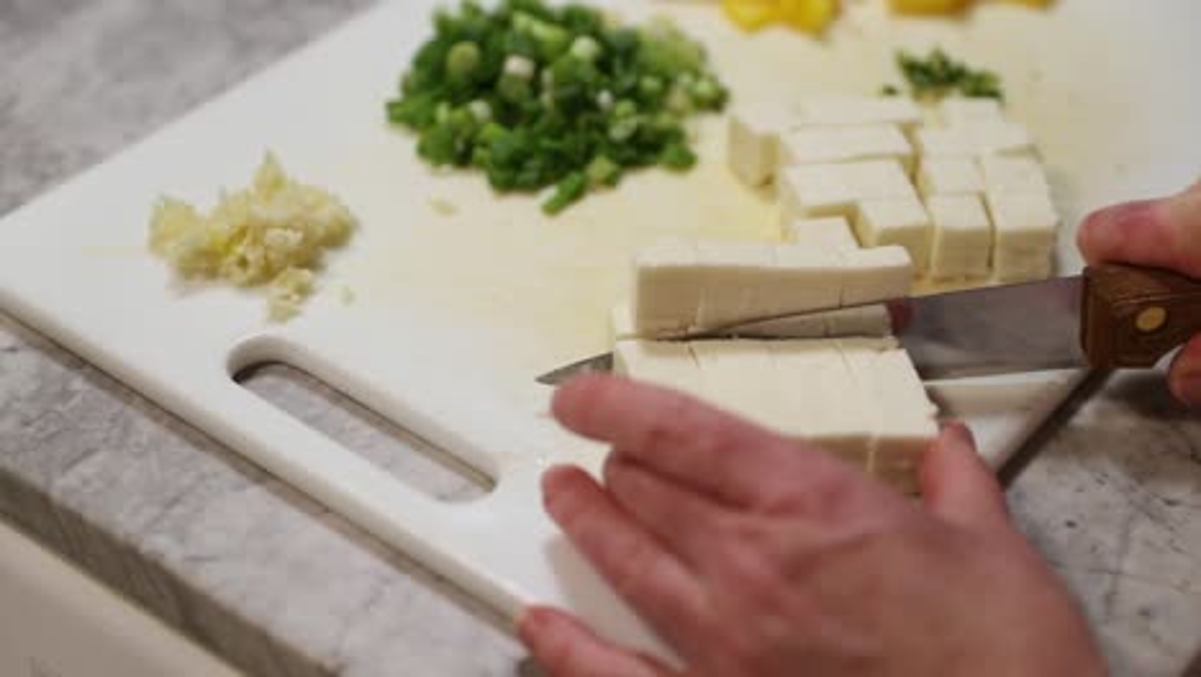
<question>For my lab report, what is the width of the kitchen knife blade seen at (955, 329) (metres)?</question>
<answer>approximately 0.023 metres</answer>
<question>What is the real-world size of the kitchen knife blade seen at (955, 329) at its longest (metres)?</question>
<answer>approximately 0.149 metres</answer>
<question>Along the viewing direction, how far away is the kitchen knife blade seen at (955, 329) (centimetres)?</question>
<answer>approximately 65.9 centimetres</answer>
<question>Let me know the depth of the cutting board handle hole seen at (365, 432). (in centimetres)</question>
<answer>approximately 65.3 centimetres</answer>
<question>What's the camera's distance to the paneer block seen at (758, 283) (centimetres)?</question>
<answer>approximately 64.4 centimetres</answer>
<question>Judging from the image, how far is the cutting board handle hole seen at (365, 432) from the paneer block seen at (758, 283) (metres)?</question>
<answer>approximately 0.114 metres</answer>
